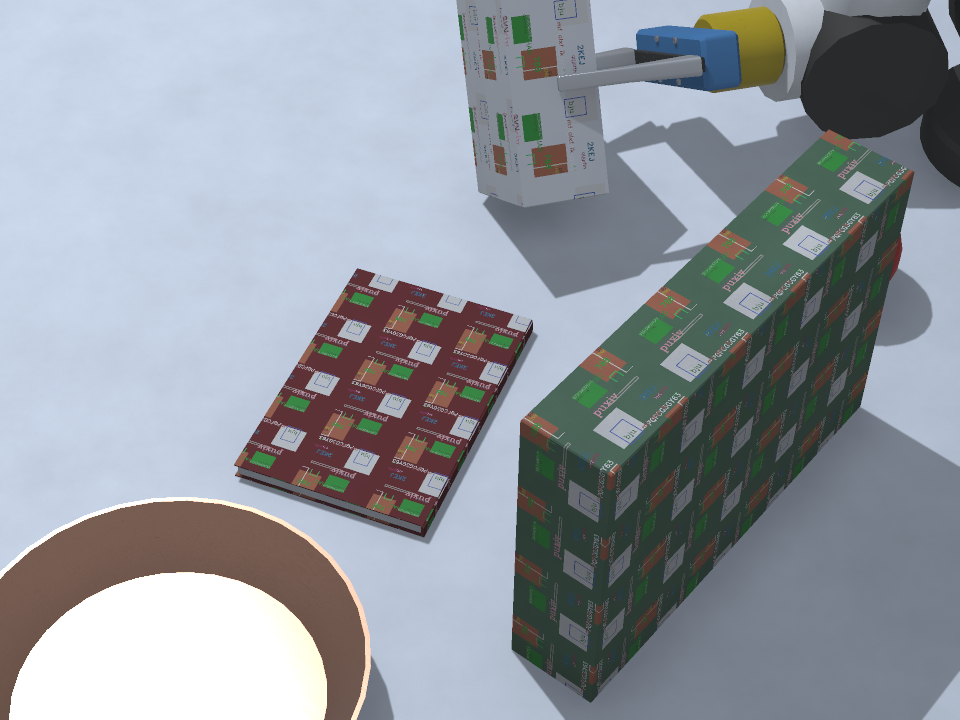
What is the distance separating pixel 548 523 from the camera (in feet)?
3.549

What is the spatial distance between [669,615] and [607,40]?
56.4cm

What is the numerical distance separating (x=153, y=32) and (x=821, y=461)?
0.660 m

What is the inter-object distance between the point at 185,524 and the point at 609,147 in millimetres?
480

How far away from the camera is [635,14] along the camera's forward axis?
1.618 m

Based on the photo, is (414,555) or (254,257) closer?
(414,555)

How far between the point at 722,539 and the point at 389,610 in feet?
0.690

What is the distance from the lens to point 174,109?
5.024 feet

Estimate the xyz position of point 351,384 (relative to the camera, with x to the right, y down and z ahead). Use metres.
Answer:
(-0.086, 0.016, 1.325)

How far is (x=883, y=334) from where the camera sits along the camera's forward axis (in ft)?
4.517

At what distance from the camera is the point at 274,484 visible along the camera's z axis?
1279mm

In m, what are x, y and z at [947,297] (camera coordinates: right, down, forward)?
(0.331, -0.044, 1.402)

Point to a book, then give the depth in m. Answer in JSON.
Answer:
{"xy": [386, 401], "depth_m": 1.315}

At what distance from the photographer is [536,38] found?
134.5 cm

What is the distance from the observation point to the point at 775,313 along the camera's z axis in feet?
3.596

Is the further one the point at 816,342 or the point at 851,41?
the point at 851,41

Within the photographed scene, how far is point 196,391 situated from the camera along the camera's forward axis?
4.378 feet
